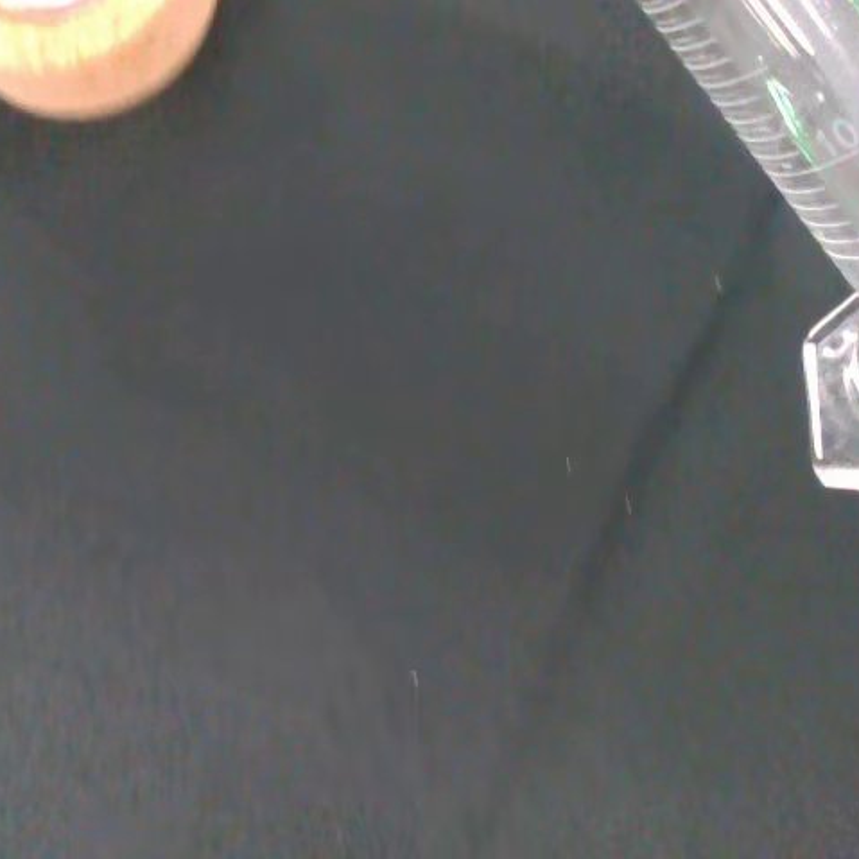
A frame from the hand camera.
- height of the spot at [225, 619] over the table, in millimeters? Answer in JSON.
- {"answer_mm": 0}
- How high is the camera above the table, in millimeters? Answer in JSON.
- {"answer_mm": 292}
